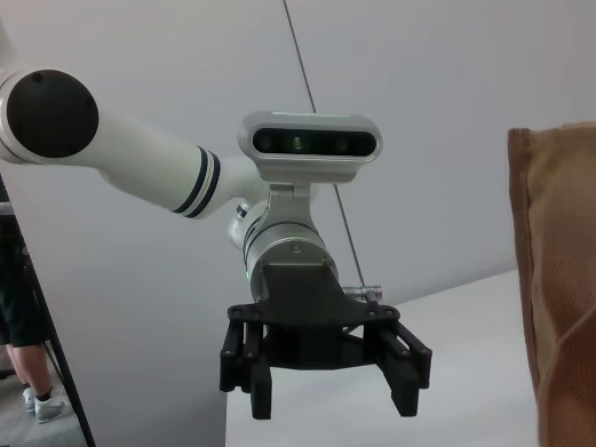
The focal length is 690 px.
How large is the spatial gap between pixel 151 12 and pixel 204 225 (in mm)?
262

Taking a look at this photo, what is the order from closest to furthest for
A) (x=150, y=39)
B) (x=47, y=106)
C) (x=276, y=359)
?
(x=276, y=359) → (x=47, y=106) → (x=150, y=39)

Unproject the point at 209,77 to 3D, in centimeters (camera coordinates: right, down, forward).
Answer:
(-10.6, -17.7, 83.4)

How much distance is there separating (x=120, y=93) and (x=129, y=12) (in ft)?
0.31

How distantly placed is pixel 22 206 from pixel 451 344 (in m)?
0.53

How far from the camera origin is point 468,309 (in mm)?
780

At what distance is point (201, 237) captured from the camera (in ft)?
2.83

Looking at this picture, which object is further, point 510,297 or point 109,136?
point 510,297

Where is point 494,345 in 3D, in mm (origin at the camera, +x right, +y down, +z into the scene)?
(183, 114, 652)

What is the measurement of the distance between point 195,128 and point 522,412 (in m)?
0.50

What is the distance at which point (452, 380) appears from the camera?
60.3 centimetres

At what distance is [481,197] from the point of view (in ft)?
2.88

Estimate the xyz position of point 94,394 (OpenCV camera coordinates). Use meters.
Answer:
(-0.259, 0.218, 0.882)

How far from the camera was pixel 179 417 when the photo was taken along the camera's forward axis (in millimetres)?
892

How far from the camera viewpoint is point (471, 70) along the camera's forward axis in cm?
85.7

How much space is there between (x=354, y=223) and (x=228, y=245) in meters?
0.16

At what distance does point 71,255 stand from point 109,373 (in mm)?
158

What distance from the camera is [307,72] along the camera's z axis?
0.84 metres

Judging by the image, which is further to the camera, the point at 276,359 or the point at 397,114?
the point at 397,114

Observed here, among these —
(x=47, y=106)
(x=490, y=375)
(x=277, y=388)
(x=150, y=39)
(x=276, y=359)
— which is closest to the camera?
(x=276, y=359)

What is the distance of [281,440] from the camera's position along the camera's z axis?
57.9 centimetres

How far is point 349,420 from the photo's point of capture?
1.915ft

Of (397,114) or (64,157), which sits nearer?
(64,157)
